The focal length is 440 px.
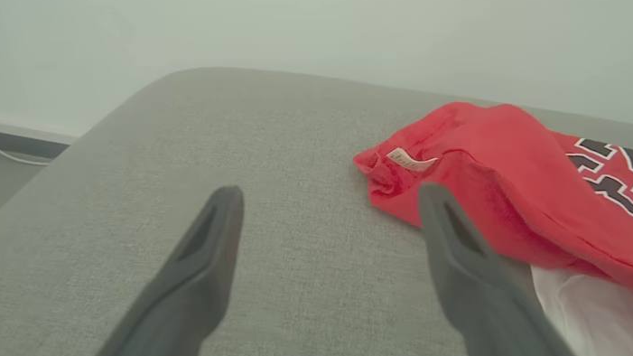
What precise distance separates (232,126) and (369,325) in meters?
0.24

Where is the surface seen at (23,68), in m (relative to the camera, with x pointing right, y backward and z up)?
(-0.569, -0.875, 0.214)

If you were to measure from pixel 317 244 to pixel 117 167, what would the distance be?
183 millimetres

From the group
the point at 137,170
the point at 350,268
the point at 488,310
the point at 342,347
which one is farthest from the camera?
the point at 137,170

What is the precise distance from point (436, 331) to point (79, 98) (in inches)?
34.25

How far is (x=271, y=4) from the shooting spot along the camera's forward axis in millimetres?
696

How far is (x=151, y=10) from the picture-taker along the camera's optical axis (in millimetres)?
743

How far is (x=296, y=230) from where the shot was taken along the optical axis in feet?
1.00

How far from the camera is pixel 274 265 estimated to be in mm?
281

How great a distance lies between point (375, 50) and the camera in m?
0.70

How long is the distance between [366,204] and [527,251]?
0.11 m

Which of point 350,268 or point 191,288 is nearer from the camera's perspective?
point 191,288

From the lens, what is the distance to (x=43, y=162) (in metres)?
1.01

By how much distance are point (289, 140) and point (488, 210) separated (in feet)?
0.63

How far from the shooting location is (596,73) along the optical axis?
649 mm

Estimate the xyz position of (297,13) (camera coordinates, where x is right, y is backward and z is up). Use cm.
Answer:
(-2.9, -69.4, 25.9)

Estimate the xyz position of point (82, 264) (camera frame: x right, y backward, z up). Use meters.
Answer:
(-0.145, -0.283, -0.054)

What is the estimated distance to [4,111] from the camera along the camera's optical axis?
957 mm

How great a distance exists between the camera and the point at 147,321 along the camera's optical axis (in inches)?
2.80

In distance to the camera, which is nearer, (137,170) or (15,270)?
(15,270)

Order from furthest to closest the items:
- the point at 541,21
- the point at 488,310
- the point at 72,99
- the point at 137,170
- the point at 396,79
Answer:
the point at 72,99
the point at 396,79
the point at 541,21
the point at 137,170
the point at 488,310

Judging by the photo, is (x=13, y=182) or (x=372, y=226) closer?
(x=372, y=226)
